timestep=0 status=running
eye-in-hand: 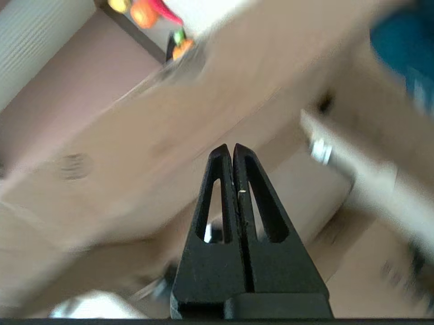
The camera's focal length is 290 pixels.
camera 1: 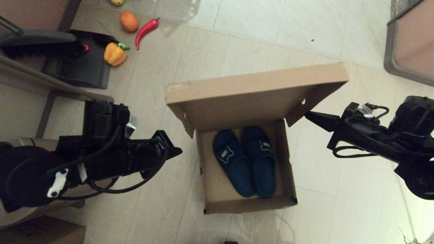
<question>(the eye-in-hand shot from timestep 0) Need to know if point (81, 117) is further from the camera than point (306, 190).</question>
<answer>Yes.</answer>
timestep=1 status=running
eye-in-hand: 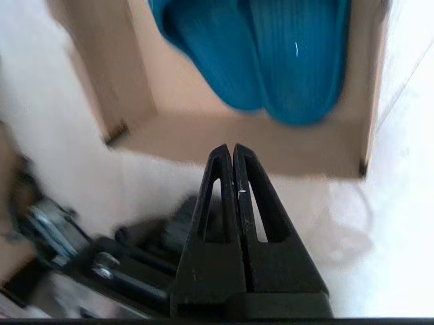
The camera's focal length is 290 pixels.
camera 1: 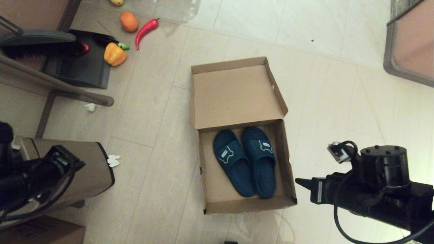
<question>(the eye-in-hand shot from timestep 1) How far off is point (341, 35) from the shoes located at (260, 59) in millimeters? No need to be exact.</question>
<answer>Approximately 89 millimetres.</answer>
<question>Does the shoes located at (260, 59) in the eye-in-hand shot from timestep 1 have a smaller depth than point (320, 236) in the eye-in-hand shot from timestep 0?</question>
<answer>Yes.</answer>
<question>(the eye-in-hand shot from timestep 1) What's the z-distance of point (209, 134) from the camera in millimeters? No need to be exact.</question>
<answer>Approximately 395 millimetres.</answer>
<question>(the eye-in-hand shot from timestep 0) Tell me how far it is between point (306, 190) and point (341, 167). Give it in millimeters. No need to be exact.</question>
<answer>Approximately 119 millimetres.</answer>
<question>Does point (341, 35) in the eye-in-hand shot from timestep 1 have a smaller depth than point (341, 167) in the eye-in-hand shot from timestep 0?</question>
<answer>Yes.</answer>
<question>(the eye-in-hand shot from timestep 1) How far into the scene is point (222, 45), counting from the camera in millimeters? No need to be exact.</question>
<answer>Approximately 352 millimetres.</answer>
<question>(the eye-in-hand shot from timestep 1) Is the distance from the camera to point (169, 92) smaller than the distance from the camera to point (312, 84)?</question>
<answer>No.</answer>
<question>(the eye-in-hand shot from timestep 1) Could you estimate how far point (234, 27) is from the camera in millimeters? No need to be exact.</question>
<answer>Approximately 339 millimetres.</answer>
